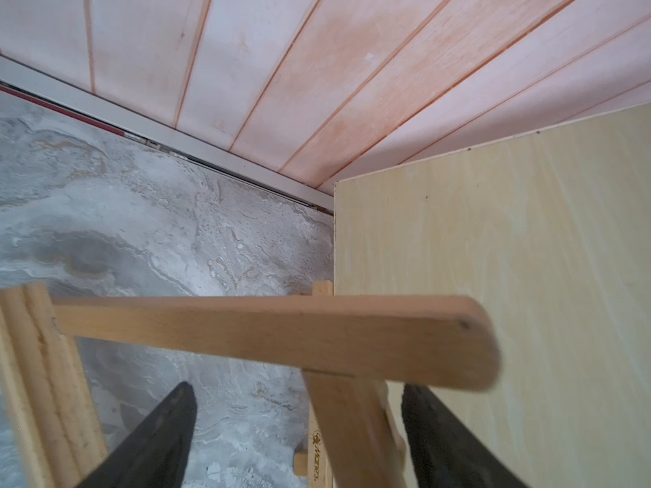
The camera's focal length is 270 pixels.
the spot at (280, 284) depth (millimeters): 313
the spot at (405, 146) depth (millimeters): 321
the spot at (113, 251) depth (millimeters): 222
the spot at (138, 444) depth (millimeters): 64
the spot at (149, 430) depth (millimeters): 68
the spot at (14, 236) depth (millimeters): 186
